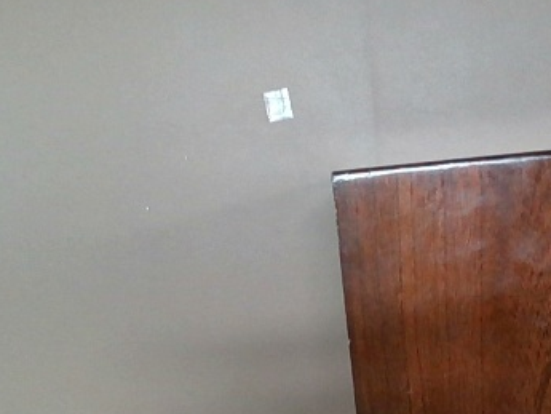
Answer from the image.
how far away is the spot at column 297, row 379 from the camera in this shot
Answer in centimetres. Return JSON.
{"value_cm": 62.4}
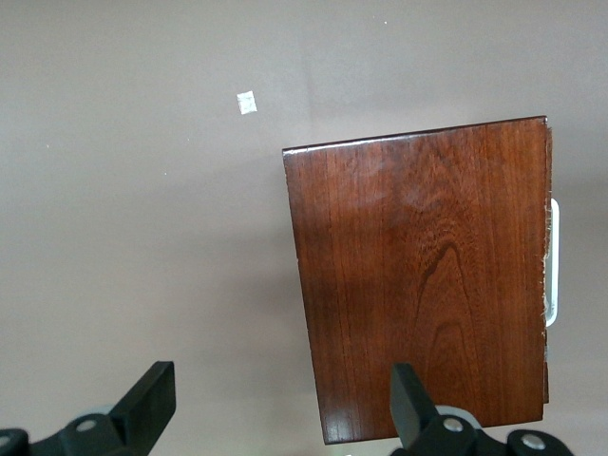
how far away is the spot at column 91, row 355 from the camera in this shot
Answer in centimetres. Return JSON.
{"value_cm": 63.6}
